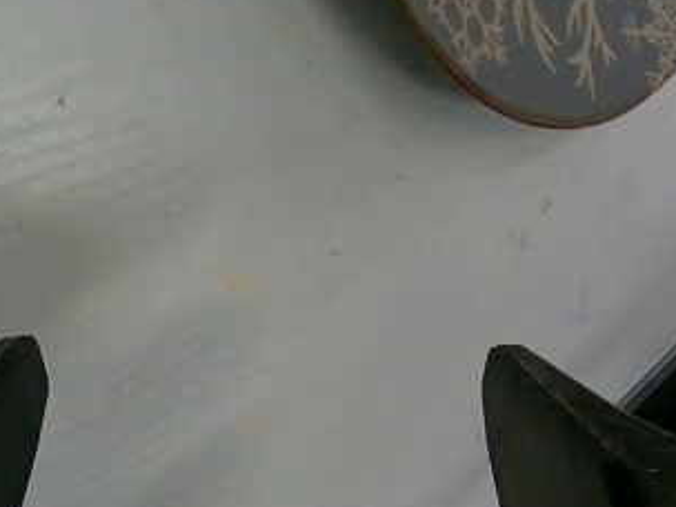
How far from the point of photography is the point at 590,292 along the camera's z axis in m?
0.327

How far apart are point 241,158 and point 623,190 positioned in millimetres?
181

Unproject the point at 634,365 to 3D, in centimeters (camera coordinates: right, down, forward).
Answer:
(12.2, 4.6, 36.6)

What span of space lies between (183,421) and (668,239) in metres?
0.237

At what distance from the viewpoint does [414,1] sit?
19.9 centimetres

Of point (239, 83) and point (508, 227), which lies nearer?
point (239, 83)

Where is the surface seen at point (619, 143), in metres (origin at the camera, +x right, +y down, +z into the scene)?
(0.100, -0.039, 0.318)

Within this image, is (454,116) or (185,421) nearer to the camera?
(185,421)

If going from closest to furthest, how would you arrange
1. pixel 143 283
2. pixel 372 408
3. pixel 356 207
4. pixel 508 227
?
1. pixel 143 283
2. pixel 356 207
3. pixel 372 408
4. pixel 508 227

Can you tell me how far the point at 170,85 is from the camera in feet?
0.600

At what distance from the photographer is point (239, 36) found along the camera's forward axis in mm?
193

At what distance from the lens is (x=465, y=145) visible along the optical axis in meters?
0.257

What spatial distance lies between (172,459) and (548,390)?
0.114 meters

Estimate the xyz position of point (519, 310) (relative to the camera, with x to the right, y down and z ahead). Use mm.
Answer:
(60, 19, 296)

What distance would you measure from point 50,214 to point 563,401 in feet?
0.348

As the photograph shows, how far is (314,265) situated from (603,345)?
0.540 ft

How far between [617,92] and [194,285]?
0.147 m

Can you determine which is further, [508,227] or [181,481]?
[508,227]

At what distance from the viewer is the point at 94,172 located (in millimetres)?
175

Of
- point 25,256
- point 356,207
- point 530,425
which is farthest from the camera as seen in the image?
point 356,207

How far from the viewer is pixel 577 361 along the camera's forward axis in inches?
13.05

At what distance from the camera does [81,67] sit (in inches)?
6.61

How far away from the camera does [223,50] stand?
0.190 meters
